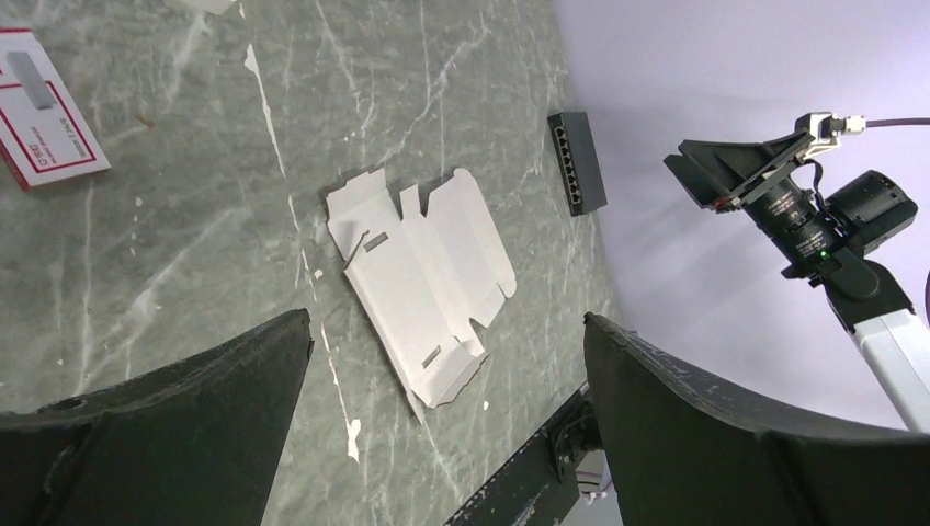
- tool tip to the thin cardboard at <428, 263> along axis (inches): 8.4
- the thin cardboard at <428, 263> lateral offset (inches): left 1.2
